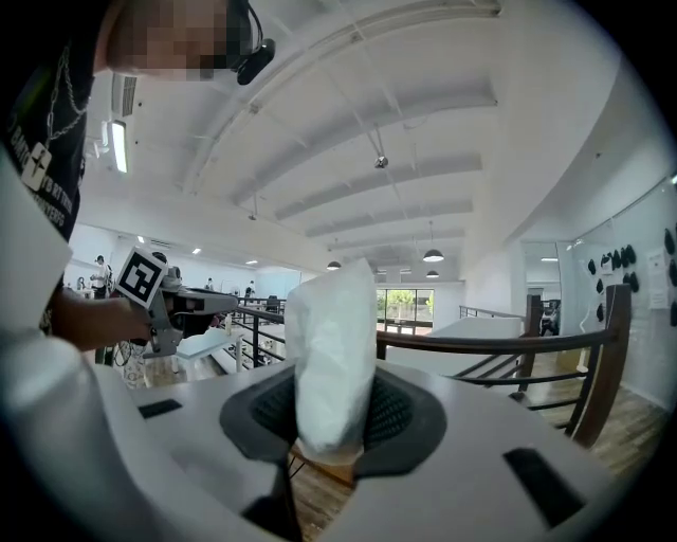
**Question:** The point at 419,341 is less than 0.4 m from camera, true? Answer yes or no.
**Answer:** No.

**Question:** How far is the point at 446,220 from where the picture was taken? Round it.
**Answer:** Approximately 4.0 m.

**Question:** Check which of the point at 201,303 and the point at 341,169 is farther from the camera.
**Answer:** Looks like the point at 341,169.

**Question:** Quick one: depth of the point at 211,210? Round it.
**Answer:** The point at 211,210 sits about 3.5 m away.

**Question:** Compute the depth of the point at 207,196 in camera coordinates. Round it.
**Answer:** It's roughly 3.2 m from the lens.

